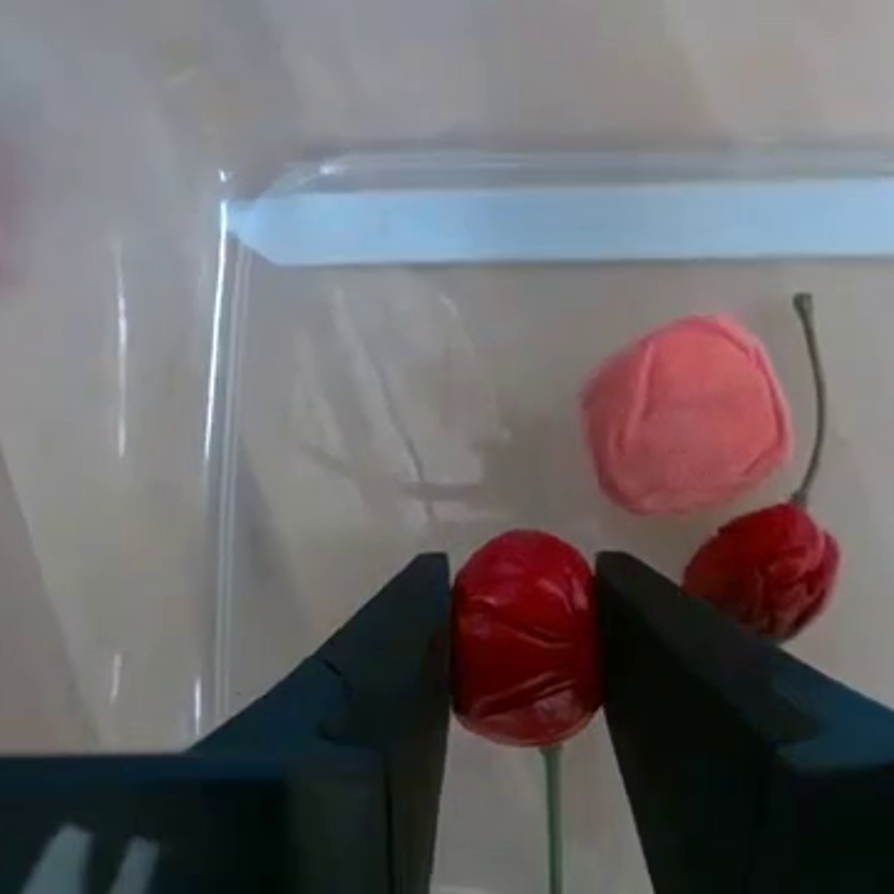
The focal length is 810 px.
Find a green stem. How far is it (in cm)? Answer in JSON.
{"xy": [800, 299], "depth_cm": 12.2}
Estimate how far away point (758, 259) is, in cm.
12.3
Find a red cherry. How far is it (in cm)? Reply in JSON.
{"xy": [525, 646], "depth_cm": 9.4}
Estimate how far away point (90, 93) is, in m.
0.136
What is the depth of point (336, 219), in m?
0.131
